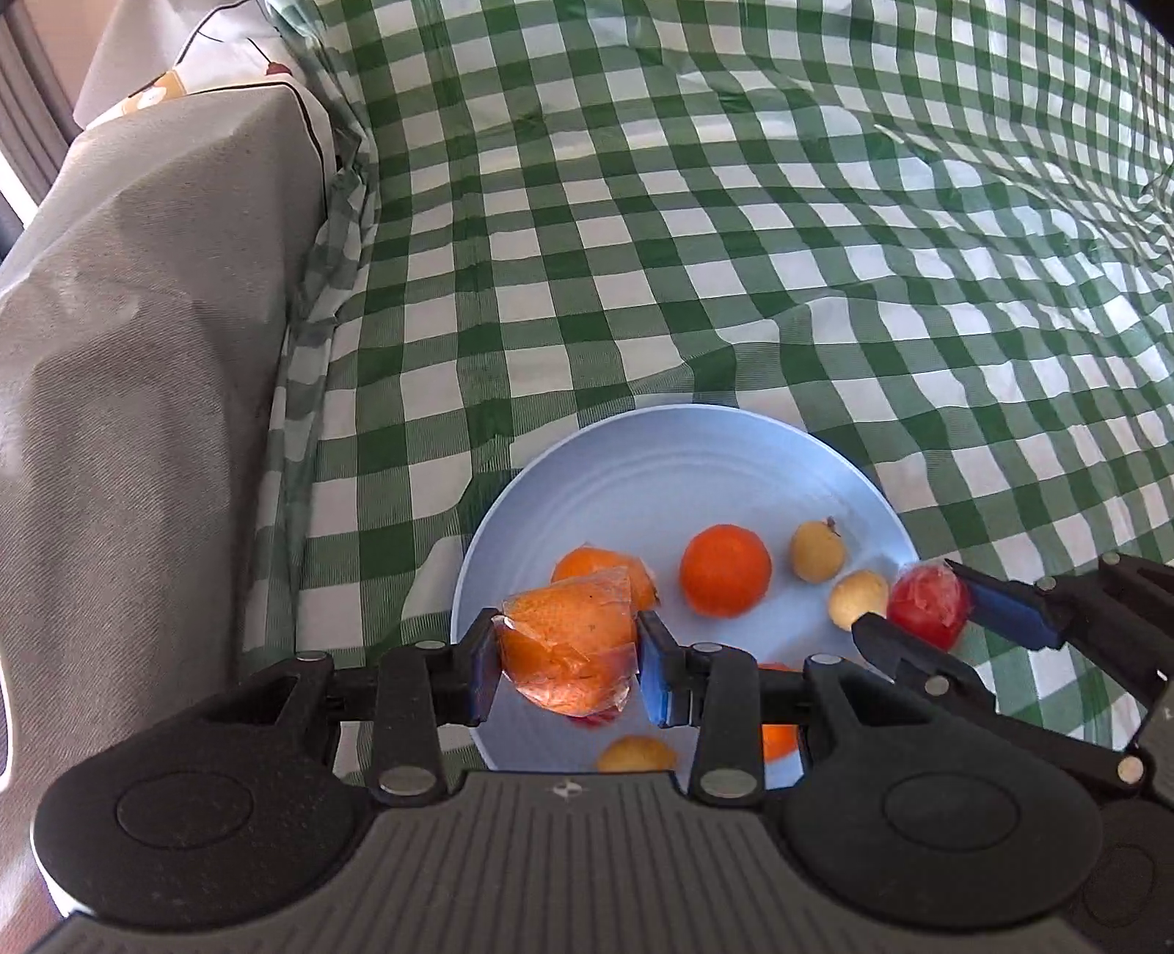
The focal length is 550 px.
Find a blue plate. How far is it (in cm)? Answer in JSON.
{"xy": [637, 481], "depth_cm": 24.5}
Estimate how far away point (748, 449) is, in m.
0.24
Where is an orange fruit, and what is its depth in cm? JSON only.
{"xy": [727, 561], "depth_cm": 20.6}
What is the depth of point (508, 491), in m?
0.23
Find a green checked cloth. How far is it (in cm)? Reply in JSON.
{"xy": [882, 227], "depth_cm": 34.1}
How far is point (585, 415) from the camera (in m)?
0.28
